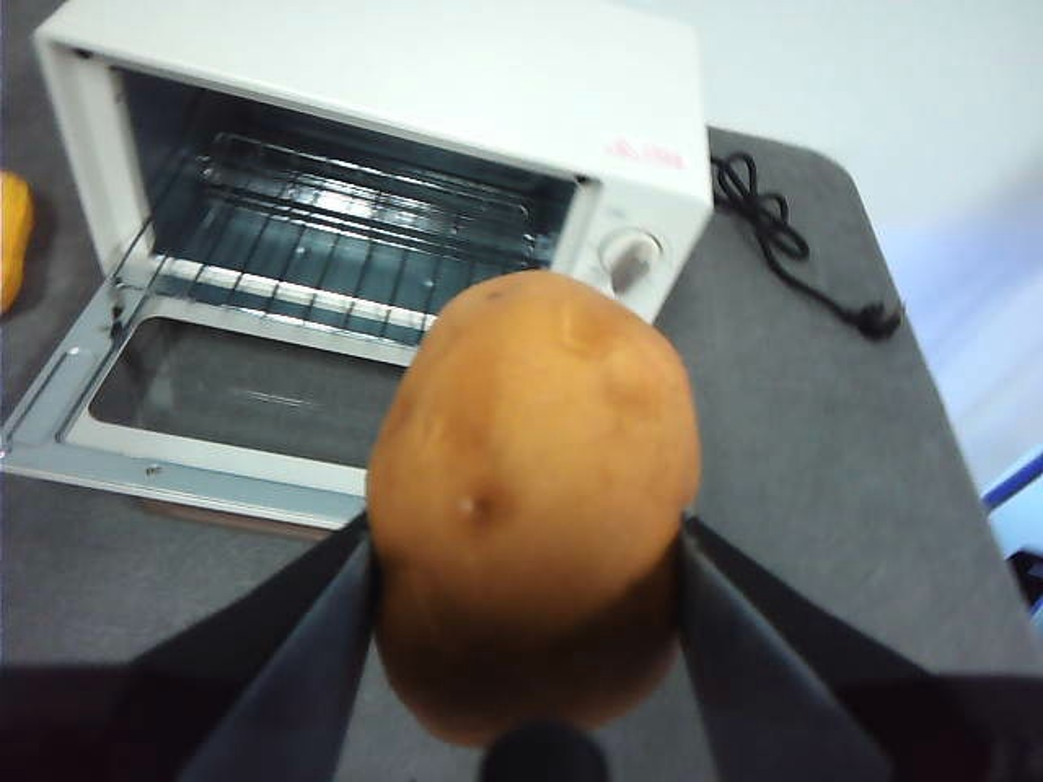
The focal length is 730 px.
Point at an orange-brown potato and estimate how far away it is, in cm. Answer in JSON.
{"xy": [530, 489], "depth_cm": 10.4}
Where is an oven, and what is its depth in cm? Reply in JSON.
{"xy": [408, 82], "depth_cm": 40.2}
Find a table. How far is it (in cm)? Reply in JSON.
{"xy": [814, 489], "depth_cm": 56.2}
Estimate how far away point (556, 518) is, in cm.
10.4
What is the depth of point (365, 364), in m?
0.536
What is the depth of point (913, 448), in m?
0.614
